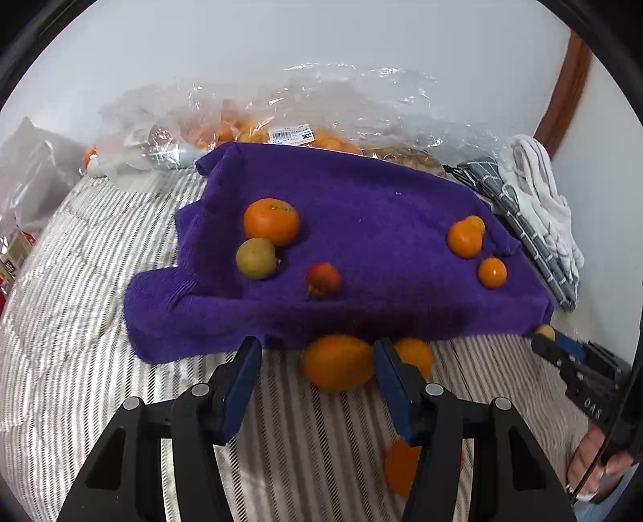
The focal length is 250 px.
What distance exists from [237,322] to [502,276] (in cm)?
23.6

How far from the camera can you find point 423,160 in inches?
13.69

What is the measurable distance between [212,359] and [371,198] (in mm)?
227

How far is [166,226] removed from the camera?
0.184 m

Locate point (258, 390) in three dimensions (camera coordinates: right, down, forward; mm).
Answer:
(-33, 62, 123)

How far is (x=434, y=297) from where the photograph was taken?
188 mm

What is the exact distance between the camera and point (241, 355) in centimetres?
9.6

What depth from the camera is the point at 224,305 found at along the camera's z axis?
4.31 inches

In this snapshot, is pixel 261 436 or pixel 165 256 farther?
pixel 165 256

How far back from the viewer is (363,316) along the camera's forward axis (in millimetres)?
127

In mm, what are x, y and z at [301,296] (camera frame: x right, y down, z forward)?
(-12, 12, 163)

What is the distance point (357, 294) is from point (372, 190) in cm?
15.7

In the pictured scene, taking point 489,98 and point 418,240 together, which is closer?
point 418,240

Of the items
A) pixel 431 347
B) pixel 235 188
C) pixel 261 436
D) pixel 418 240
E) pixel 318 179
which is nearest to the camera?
pixel 261 436

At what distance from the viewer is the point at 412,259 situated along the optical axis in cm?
21.1

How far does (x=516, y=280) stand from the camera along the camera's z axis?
8.47 inches

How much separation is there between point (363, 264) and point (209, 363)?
0.438 feet
